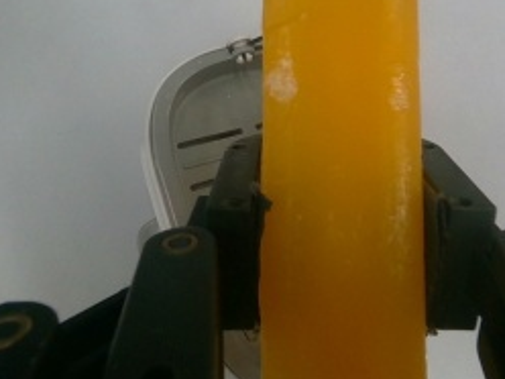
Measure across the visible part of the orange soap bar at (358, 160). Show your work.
Physical span ≈ 2.9 cm
Endpoints: (263, 160), (420, 160)
Span in the image = 420 - 263 = 157 px
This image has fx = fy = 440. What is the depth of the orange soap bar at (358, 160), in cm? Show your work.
Depth = focal length · physical span / span in the image = 440 · 2.9 / 157 = 8.1 cm
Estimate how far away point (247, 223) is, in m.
0.076
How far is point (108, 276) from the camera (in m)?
0.193
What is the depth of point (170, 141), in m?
0.154
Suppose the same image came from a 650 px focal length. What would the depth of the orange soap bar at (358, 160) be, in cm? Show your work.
Depth = focal length · physical span / span in the image = 650 · 2.9 / 157 = 12.0 cm
